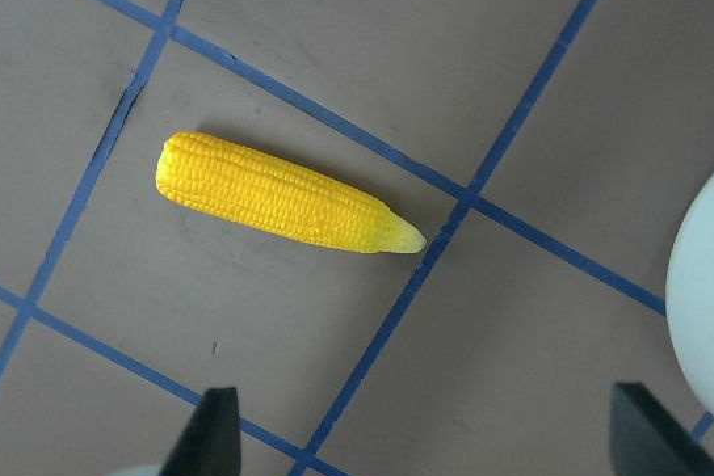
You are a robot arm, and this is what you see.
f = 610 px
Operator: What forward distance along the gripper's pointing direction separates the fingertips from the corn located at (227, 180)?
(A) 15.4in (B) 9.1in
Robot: (B)
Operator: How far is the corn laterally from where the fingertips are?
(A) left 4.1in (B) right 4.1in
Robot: (A)
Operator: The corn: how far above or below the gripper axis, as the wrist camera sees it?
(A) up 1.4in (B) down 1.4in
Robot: (A)
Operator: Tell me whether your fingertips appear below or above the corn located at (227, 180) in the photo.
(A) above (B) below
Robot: (B)
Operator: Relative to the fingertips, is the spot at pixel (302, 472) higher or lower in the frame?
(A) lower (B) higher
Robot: (A)
